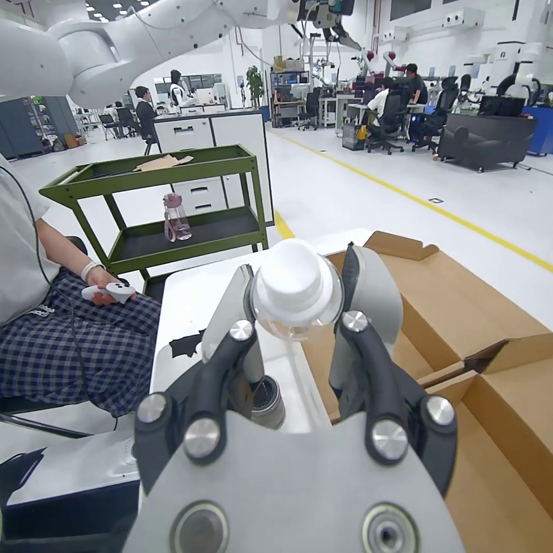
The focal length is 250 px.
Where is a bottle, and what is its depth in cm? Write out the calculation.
Position in the image: (177, 229)
Edge pixels: (170, 193), (179, 240)
Size in pixels = sqrt((179 - 170)**2 + (240 - 193)**2) = 48 px
True size ~ 21.6 cm
Distance = focal length * true size / size in pixels = 250 * 21.6 / 48 = 112.5 cm
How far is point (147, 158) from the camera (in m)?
1.08
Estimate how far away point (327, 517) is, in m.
0.04
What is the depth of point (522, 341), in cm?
32.3
